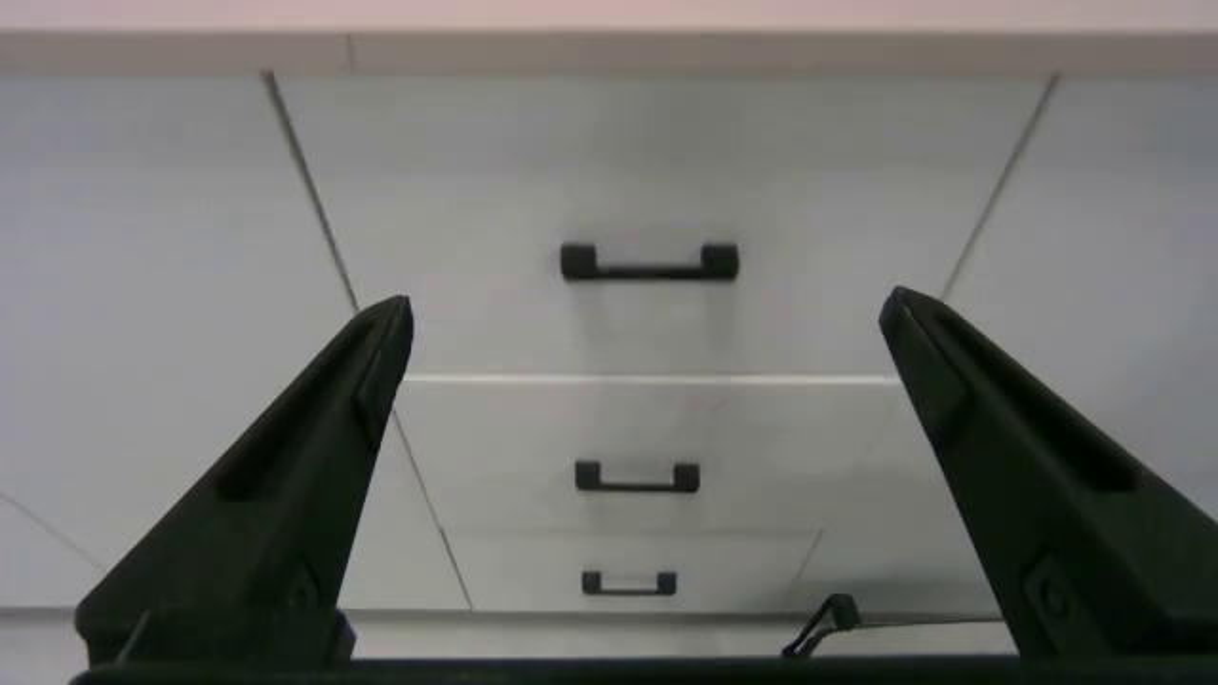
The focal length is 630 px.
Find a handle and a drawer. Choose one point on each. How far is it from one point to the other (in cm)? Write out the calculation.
Handle: at (716, 267), depth ~ 34.6 cm
Drawer: at (830, 174), depth ~ 32.0 cm
Difference in the image plane ~ 7.0 cm
Depth difference = 34.6 - 32.0 = 2.6 cm
Total distance = sqrt(difference in the image plane**2 + depth difference**2) = sqrt(7.0**2 + 2.6**2) = 7.5 cm
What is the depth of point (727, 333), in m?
0.410
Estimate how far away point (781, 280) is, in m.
0.376
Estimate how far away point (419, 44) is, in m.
0.260
